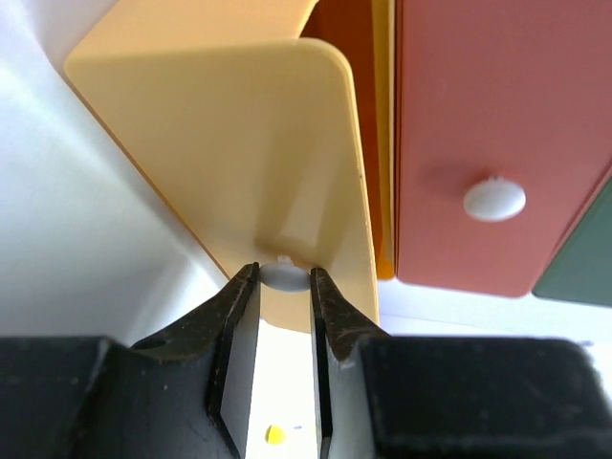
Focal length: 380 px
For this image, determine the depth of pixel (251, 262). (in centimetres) approximately 16 centimetres
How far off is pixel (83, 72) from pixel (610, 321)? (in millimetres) approximately 1102 millimetres
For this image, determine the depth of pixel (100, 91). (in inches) approximately 4 inches
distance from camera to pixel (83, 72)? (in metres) approximately 0.09 metres
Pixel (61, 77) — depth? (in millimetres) approximately 90 millimetres
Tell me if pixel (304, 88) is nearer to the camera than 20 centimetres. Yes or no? yes
